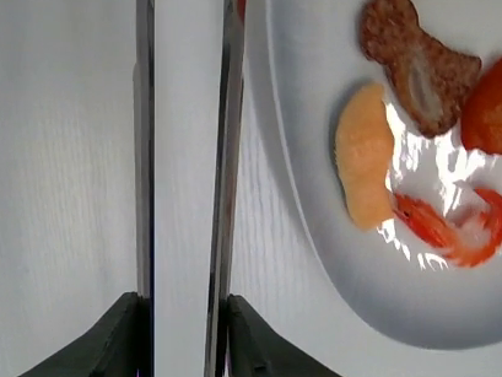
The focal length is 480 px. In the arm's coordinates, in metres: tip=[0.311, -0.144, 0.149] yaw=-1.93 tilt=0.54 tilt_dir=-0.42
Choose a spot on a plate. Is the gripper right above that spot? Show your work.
Plate: at (482, 5)
Going straight down, the gripper lands at: (179, 199)
Offset right in the image ≈ 0.153 m
Offset up in the image ≈ 0.105 m
Image right, in the arm's axes = (cos(yaw), sin(yaw)) = (cos(-1.93), sin(-1.93)) = (-0.352, -0.936)
Image up, in the arm's axes = (-sin(yaw), cos(yaw)) = (0.936, -0.352)
Move = offset right * image right + offset up * image up = 0.153 * (-0.352, -0.936) + 0.105 * (0.936, -0.352) = (0.044, -0.180) m
Goal = tip + move = (0.311, -0.144) + (0.044, -0.180) = (0.355, -0.324) m
Distance to move = sqrt(0.044^2 + (-0.180)^2) = 0.185 m
Lined up (within 0.02 m)? 0.185 >= 0.02, so no
